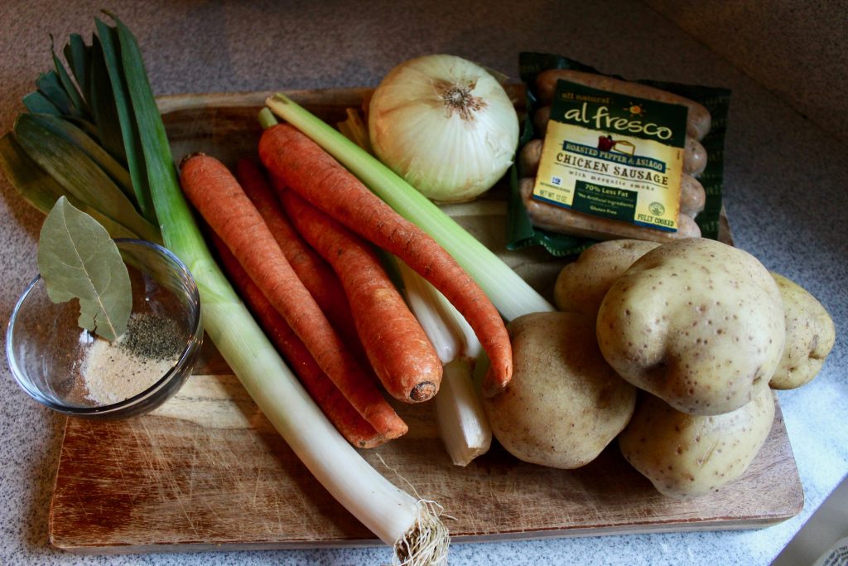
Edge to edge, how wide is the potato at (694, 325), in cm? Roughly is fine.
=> Close to 9 cm.
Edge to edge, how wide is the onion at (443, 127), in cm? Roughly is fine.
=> Close to 10 cm.
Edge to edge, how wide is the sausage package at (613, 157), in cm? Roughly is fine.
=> Close to 14 cm.
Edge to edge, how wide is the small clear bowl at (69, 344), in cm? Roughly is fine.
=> Close to 12 cm.
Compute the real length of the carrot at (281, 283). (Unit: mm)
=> That's around 218 mm.
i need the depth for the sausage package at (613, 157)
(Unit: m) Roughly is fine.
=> 0.67 m or so.
